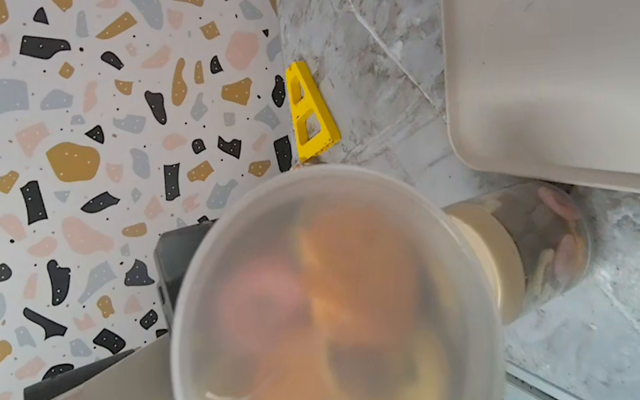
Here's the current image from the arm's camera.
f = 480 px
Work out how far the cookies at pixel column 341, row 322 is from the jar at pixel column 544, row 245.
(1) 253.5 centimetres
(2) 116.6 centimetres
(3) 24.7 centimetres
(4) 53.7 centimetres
(3)
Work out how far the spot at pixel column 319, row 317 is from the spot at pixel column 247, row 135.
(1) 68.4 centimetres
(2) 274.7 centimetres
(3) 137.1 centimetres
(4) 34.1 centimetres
(1)
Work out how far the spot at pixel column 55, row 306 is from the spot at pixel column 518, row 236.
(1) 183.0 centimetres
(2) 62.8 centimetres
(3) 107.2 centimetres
(2)
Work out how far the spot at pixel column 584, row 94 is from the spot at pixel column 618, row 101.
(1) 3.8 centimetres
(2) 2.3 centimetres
(2)
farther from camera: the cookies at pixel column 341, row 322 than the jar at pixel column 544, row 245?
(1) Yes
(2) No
(2)
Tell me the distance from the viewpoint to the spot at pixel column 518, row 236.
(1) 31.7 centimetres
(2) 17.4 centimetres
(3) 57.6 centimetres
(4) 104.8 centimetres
(1)
